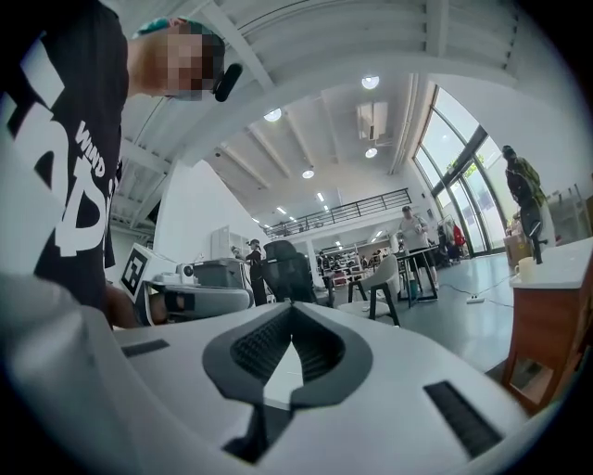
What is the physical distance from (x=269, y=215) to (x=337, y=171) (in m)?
4.06

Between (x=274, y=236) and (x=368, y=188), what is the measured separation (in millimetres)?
5074

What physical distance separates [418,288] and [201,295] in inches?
110.30

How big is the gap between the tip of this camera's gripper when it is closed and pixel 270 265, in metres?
1.10

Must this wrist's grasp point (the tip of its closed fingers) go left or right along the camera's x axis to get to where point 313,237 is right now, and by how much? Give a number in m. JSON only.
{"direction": "right", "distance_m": 0.821}

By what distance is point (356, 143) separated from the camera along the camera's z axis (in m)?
4.89

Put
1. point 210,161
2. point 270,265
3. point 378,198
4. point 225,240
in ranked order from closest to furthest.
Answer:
1. point 270,265
2. point 225,240
3. point 210,161
4. point 378,198

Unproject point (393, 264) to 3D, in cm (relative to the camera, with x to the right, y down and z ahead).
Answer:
(74.1, 22.1, 92.6)

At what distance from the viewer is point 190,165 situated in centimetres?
152.6

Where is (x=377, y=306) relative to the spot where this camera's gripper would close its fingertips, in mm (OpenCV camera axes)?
(589, 451, 744)

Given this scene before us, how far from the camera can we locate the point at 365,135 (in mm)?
4212

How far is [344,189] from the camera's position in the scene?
20.379ft

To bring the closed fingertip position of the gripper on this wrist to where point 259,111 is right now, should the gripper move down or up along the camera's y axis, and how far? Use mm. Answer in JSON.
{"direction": "up", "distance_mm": 1286}

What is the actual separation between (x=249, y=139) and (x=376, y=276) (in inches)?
226.32

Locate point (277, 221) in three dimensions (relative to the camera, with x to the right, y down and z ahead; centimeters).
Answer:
(-92.7, -74.0, 709.7)

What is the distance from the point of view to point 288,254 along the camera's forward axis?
1106 mm

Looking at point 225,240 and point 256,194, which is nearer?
point 225,240

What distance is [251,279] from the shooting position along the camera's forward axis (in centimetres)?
186.4

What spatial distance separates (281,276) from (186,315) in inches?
42.36

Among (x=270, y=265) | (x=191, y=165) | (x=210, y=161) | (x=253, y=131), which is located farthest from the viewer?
(x=210, y=161)

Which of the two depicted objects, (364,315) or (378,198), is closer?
(364,315)

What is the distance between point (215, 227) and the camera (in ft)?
9.20

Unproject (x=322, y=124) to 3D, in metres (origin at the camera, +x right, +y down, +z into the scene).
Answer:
(0.986, -4.008, 4.241)

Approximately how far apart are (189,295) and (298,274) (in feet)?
3.35

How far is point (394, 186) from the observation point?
18.059 ft

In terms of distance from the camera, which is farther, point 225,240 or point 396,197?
point 396,197

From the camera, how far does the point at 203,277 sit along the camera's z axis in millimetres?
1298
